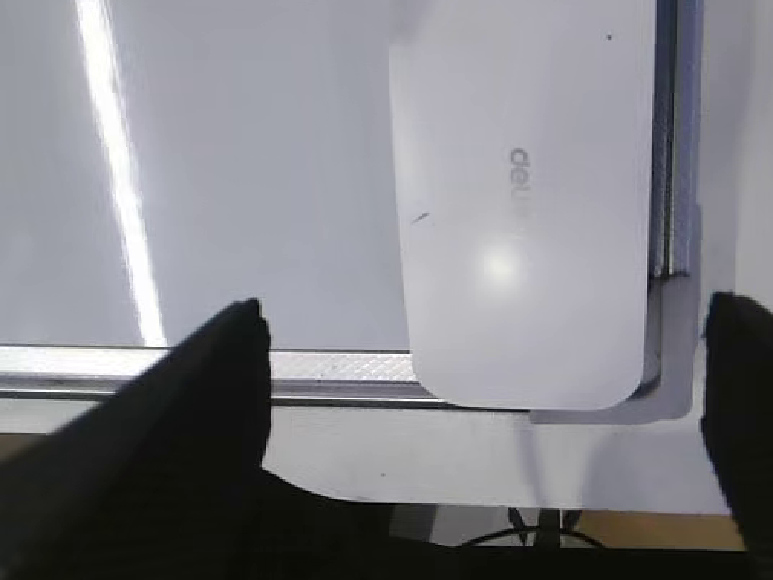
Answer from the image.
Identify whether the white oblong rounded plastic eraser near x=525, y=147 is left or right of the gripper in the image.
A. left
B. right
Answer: B.
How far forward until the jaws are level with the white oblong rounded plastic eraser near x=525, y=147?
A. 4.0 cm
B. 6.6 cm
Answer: B.
